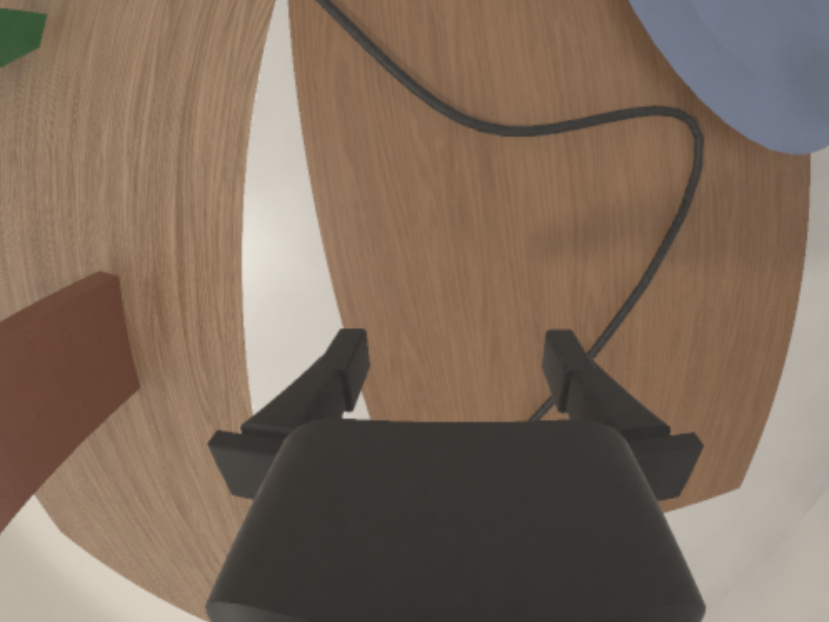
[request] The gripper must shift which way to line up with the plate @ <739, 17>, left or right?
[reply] right
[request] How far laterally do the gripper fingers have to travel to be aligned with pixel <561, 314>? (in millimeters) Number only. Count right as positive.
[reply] +59
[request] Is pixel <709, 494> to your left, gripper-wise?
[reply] No.
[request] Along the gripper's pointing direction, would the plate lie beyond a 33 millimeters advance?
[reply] Yes.
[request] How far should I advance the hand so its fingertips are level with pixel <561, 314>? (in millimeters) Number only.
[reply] 80
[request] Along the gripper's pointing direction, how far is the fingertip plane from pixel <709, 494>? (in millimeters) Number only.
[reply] 76
